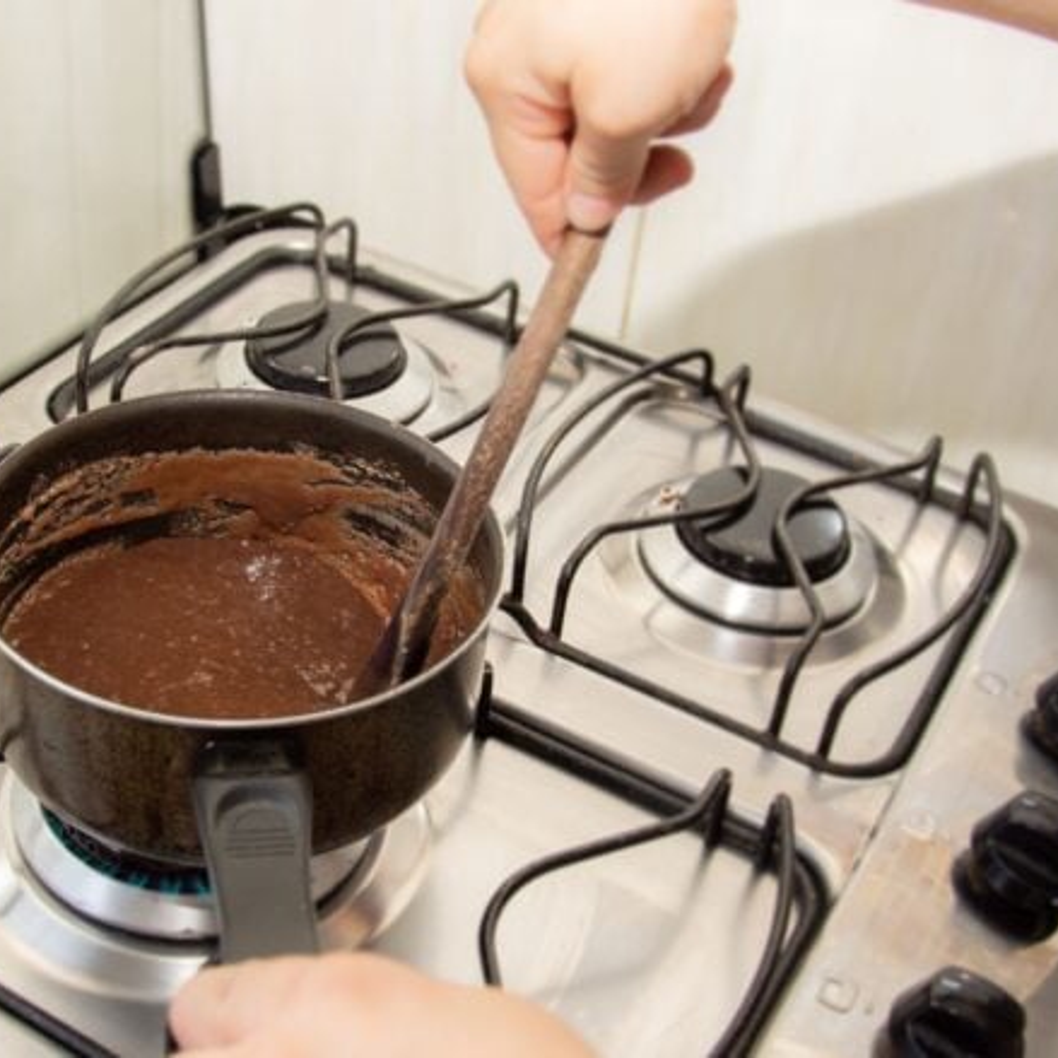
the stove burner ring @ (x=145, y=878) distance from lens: 77.1 cm.
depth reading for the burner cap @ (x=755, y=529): 91.1 cm.
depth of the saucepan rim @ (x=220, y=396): 80.0 cm.
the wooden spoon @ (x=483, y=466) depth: 73.1 cm.
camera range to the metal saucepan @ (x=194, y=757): 66.2 cm.
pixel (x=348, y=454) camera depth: 80.2 cm.
